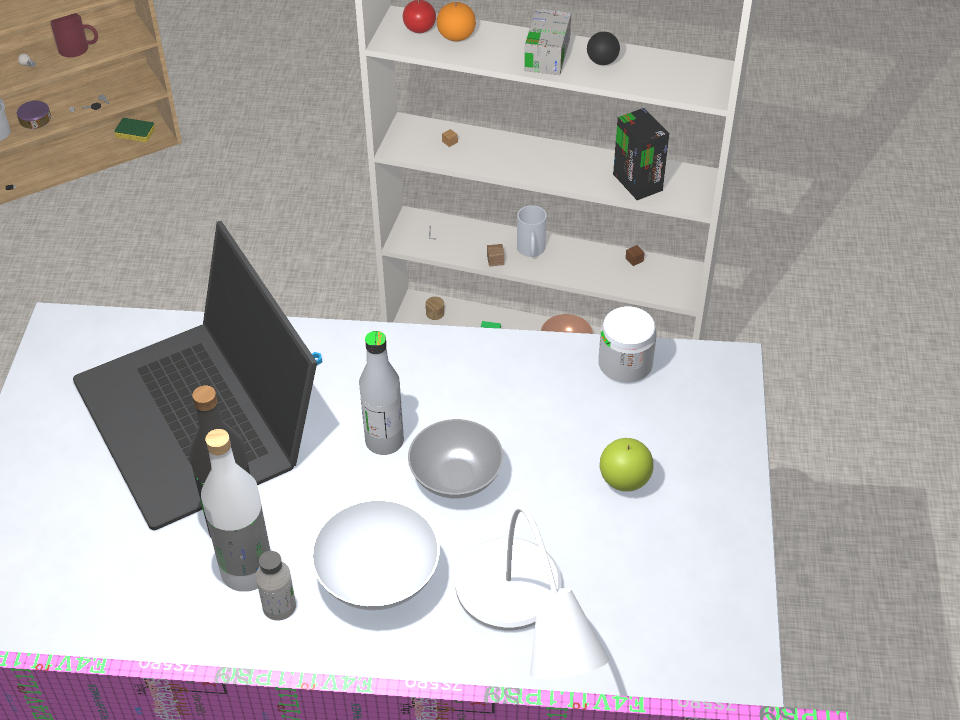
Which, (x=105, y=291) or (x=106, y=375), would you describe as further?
(x=105, y=291)

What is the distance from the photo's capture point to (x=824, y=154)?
406.7 cm

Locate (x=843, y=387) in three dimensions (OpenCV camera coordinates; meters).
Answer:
(0.877, 0.066, 3.492)

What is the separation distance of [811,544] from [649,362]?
3.558 ft

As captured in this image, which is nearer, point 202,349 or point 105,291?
point 202,349

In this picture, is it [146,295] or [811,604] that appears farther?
[146,295]

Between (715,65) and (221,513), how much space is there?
1.522 metres

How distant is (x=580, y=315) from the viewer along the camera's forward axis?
3.658 metres

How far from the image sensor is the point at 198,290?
12.224 feet

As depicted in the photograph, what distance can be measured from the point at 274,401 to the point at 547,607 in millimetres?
672

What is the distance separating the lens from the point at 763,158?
13.312 ft

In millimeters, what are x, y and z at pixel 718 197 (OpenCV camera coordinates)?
(493, -336, 2991)

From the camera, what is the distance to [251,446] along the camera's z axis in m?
2.217

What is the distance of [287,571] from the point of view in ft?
6.484

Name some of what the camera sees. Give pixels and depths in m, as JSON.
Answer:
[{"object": "bowl", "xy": [375, 554], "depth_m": 2.092}]

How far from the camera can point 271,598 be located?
198.2 cm

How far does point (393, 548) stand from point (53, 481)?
1.756ft

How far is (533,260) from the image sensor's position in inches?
132.45
